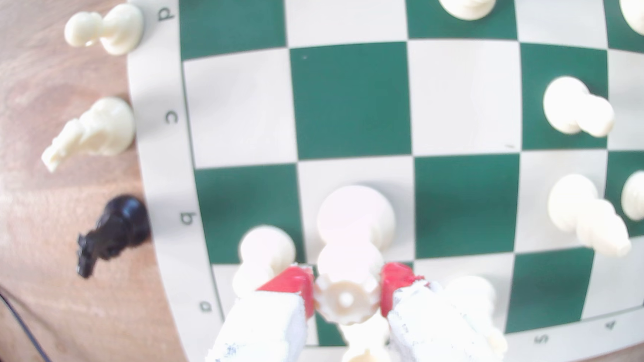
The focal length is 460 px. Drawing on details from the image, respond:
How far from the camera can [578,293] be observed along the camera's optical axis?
153 mm

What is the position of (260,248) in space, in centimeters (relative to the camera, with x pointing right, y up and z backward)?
(-2.1, -2.2, -15.0)

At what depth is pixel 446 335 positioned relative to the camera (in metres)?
0.083

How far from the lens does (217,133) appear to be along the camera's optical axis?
0.150m

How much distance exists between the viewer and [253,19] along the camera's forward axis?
0.451ft

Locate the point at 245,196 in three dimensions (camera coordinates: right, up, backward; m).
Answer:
(-0.026, -0.005, -0.155)

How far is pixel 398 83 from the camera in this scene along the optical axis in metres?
0.139

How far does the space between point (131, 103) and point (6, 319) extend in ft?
0.576

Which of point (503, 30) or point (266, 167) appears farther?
point (266, 167)

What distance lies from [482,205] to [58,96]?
0.168 meters

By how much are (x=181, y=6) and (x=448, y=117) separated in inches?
3.81

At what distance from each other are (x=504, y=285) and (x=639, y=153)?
0.076 meters

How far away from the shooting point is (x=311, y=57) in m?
0.139

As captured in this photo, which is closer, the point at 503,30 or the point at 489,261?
the point at 503,30

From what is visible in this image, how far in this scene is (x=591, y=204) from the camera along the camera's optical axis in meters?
0.121

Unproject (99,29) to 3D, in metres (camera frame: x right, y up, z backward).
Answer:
(-0.072, 0.049, -0.122)

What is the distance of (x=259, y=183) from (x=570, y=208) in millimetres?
105

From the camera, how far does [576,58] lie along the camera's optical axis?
5.07 inches

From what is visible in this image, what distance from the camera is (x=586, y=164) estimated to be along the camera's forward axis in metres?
0.139

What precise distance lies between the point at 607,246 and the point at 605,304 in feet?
0.222
